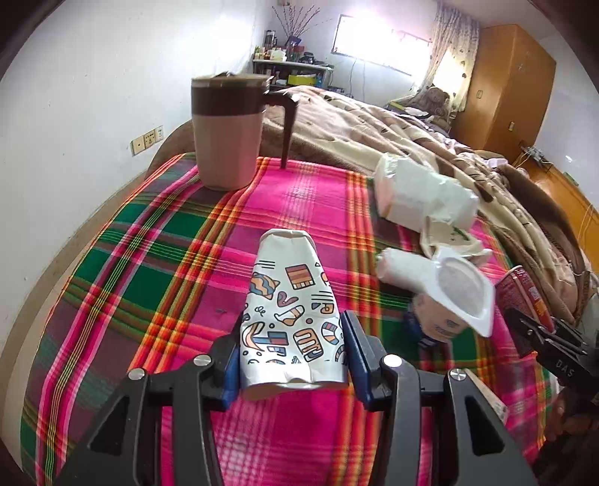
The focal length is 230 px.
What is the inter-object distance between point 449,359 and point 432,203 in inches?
6.74

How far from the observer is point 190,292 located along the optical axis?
0.527ft

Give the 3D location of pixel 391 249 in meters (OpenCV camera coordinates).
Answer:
(0.085, -0.007, 0.194)

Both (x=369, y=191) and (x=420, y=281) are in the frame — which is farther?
(x=369, y=191)

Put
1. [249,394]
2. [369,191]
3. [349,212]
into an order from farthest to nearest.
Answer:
[369,191] > [349,212] > [249,394]

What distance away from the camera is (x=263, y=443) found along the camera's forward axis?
10.2cm

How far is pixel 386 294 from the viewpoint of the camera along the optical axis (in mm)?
189

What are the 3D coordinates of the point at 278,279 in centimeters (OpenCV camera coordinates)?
(-0.8, 1.0, 10.9)

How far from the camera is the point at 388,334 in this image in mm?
164

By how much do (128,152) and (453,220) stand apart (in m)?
1.33

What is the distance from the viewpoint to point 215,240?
198 mm

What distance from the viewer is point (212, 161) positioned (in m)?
0.23

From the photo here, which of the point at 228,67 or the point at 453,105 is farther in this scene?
the point at 453,105

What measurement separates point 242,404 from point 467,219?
0.994 ft

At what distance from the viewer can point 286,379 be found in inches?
3.16

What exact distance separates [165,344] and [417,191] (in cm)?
28.2

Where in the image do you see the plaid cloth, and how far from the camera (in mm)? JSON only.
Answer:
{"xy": [157, 269], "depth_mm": 167}

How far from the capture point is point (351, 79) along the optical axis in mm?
1845
